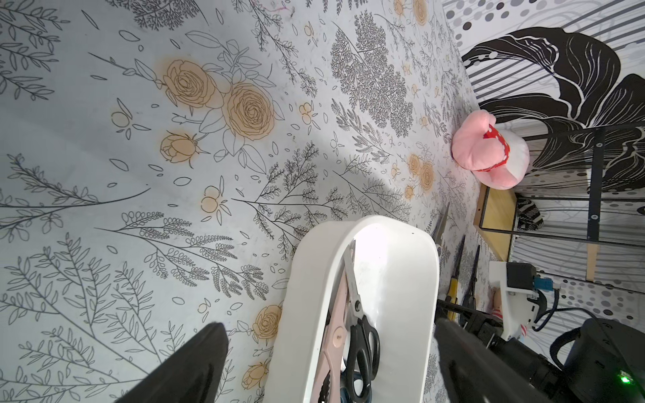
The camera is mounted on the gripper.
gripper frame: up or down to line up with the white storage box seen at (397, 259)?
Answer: down
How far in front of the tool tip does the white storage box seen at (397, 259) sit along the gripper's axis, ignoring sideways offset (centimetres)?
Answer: 14.8 centimetres
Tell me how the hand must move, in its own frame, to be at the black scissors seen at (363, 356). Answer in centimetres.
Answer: right by 3.8 centimetres / down by 14.5 centimetres / forward by 7.7 centimetres
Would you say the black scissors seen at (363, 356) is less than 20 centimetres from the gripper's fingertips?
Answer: yes
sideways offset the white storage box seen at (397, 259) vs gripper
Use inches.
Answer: right by 3.3 inches
